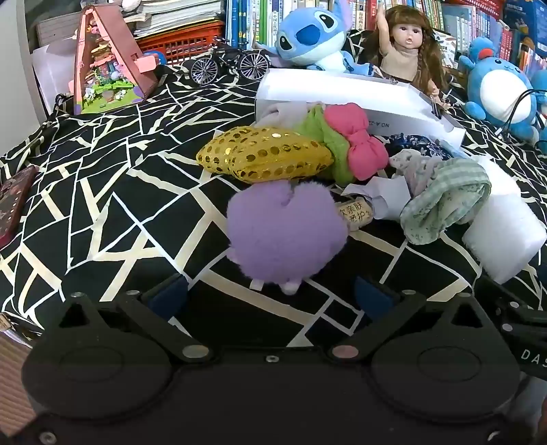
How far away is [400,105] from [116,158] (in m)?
0.461

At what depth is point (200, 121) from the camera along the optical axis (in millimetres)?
318

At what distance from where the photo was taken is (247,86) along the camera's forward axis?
1.491 ft

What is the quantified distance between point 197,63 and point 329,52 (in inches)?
10.71

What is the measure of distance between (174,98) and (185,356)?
0.464 m

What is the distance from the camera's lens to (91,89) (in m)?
0.383

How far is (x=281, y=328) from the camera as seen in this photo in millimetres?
130

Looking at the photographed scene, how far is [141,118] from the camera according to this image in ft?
1.141

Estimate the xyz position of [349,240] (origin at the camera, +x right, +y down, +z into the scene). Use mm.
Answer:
(55, 17, 174)

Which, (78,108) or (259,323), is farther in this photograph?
(78,108)

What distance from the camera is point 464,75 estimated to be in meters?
0.455

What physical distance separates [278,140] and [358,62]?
20.21 inches

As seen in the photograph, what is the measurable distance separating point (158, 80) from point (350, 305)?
595 mm

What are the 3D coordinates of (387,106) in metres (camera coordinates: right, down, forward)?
(0.197, -0.185, 0.375)

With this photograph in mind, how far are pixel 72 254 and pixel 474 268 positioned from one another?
31.9 centimetres

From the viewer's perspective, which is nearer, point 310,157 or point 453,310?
point 453,310

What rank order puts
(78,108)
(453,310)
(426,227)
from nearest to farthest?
1. (453,310)
2. (426,227)
3. (78,108)

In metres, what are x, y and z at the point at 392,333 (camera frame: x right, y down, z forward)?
(0.035, 0.034, 0.063)

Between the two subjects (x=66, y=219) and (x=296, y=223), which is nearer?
(x=296, y=223)

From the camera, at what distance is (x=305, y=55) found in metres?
0.422

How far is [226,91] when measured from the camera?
1.388ft

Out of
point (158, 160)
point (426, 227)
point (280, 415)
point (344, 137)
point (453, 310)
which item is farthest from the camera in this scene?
point (158, 160)

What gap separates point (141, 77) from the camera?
415 millimetres
